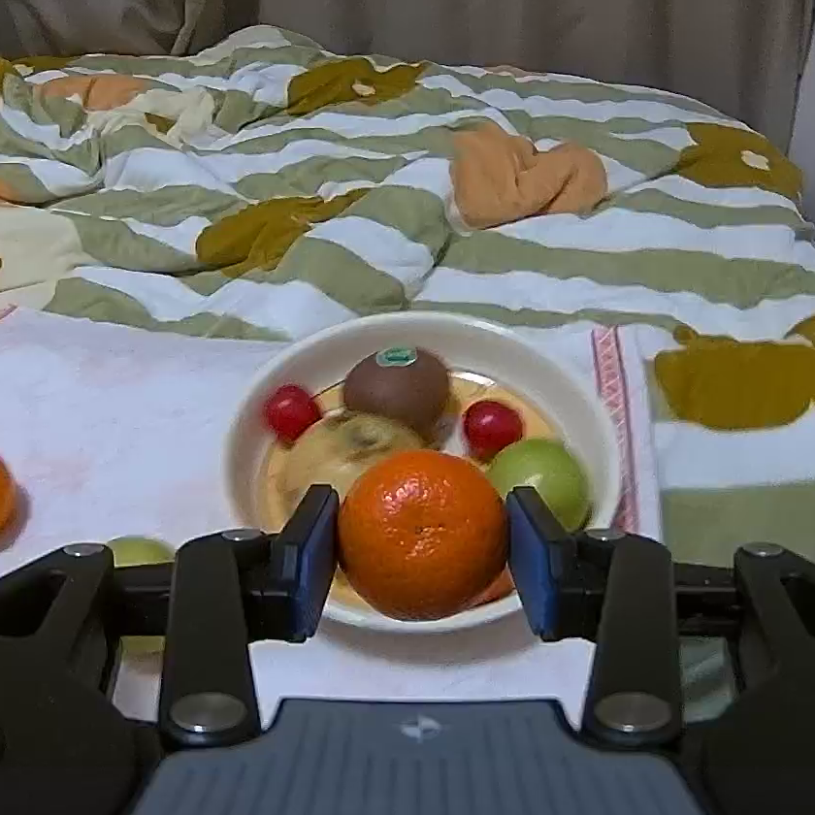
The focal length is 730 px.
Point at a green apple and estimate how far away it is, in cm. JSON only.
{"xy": [534, 463], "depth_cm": 31.9}
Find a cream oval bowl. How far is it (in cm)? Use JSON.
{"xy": [318, 362], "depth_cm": 41.1}
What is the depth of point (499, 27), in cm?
135.4
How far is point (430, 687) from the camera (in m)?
0.288
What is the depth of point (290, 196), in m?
0.947
